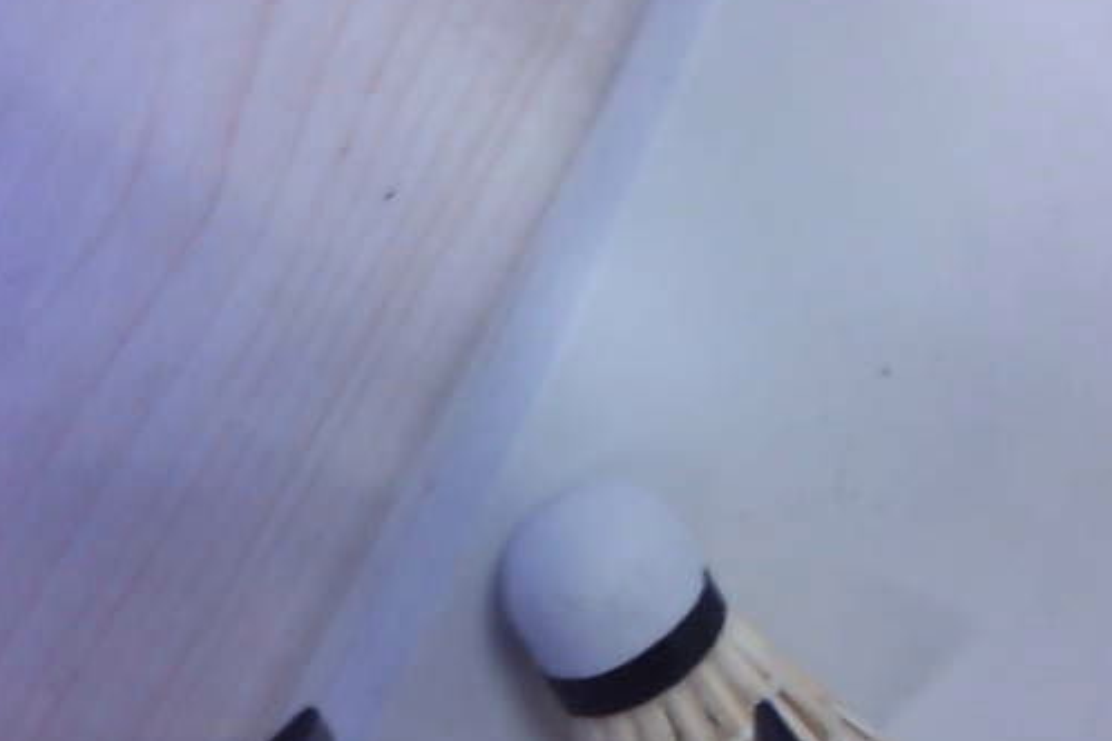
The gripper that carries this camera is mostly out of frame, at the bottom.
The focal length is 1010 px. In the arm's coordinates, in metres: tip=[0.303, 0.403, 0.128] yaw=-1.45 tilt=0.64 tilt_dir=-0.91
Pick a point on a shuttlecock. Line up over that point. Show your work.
Shuttlecock: at (659, 672)
Where the gripper would land: (291, 407)
Gap right in the image: about 0.024 m
Gap up in the image: about -0.013 m
Image right, in the arm's axes = (cos(yaw), sin(yaw)) = (cos(-1.45), sin(-1.45)) = (0.121, -0.993)
Image up, in the arm's axes = (-sin(yaw), cos(yaw)) = (0.993, 0.121)
Move = gap right * image right + gap up * image up = 0.024 * (0.121, -0.993) + (-0.013) * (0.993, 0.121) = (-0.010, -0.025) m
Goal = tip + move = (0.303, 0.403) + (-0.010, -0.025) = (0.293, 0.378) m
Length of the move = sqrt((-0.010)^2 + (-0.025)^2) = 0.027 m
Already lined up (within 0.02 m)? 0.027 >= 0.02, so no
